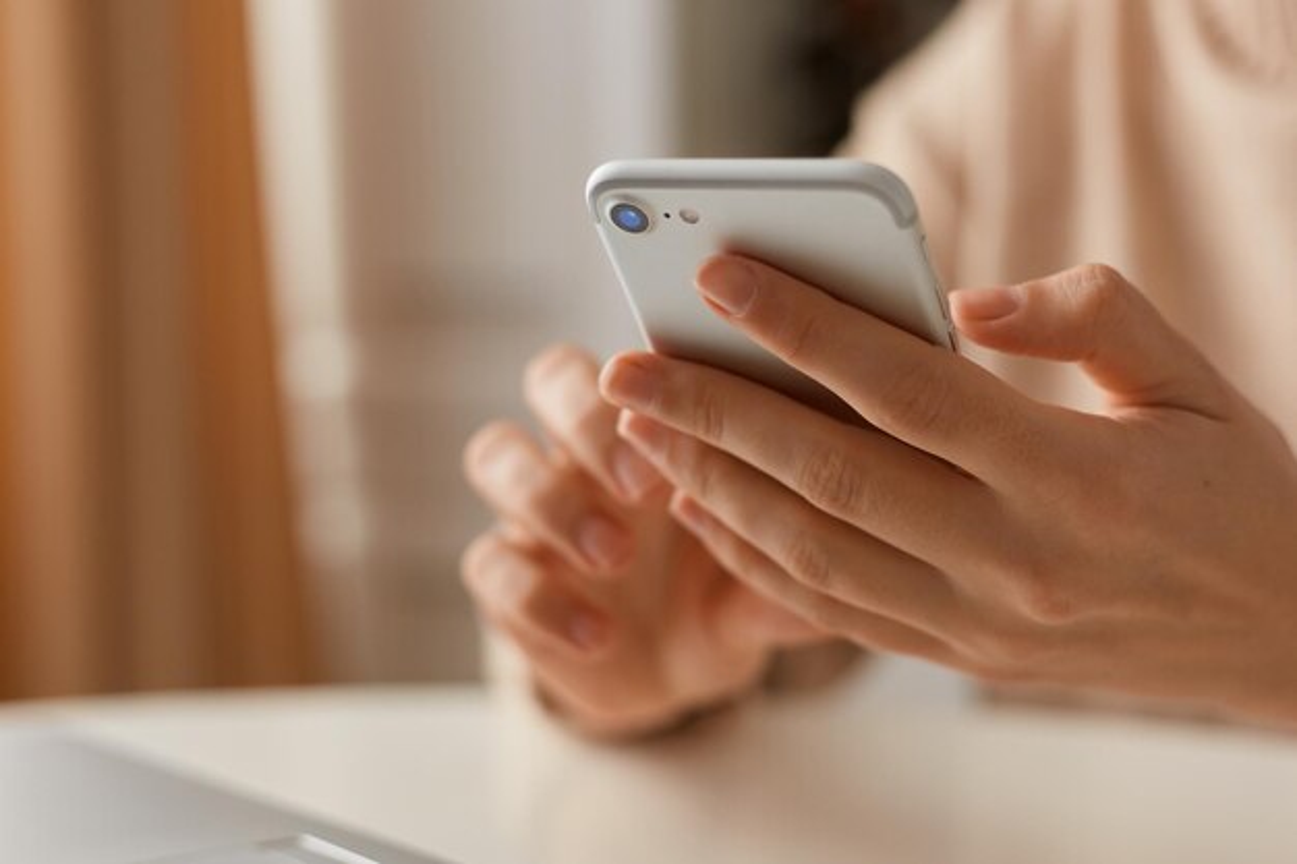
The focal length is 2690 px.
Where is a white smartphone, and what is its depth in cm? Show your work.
Position in the image: (777, 231)
Opposite edges: (599, 231), (935, 276)
Span in pixels = √((935 - 599)² + (276 - 231)²) = 339 px
Real span ≈ 6.7 cm
Depth = focal length · real span / span in pixels = 2690 · 6.7 / 339 = 53.2 cm
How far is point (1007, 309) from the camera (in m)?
0.553
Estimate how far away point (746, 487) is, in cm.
58.1
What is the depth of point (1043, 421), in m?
0.531
